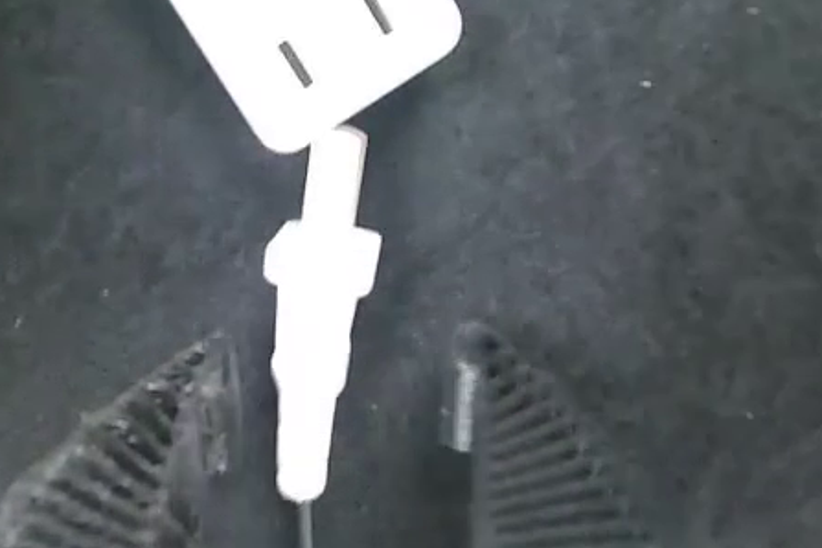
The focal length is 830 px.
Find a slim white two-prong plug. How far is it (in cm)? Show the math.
Pixel: (320, 311)
Edge pixels: (275, 471), (349, 127)
Size in pixels = √((349 - 275)² + (471 - 127)²) = 352 px
Actual size ≈ 5.5 cm
Distance = focal length · actual size / size in pixels = 830 · 5.5 / 352 = 13.0 cm
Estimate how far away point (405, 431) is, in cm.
13.5
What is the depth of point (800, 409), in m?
0.138
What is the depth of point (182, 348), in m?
0.131
